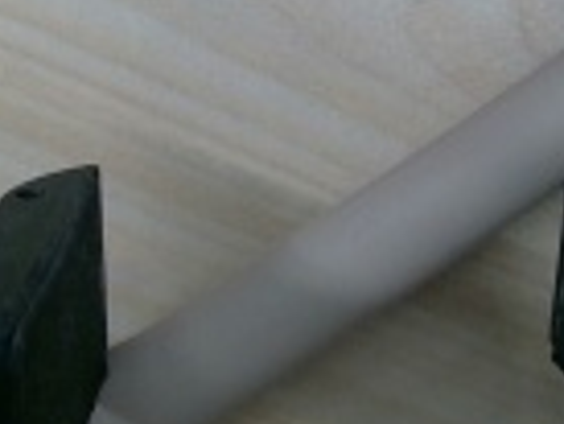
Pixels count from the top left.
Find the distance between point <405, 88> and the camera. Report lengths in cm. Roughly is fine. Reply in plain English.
The range from the camera to point <405, 88> is 12 centimeters.
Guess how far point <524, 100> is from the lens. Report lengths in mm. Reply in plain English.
Point <524, 100> lies at roughly 97 millimeters from the camera.
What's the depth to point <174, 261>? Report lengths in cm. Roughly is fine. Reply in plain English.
The range from the camera to point <174, 261> is 12 centimeters.
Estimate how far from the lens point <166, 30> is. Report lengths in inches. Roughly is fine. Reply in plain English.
Relative to the camera, point <166, 30> sits at a depth of 5 inches.
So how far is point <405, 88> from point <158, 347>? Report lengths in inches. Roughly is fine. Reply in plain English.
The distance of point <405, 88> from point <158, 347> is about 2 inches.
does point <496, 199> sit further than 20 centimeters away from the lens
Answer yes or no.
No.
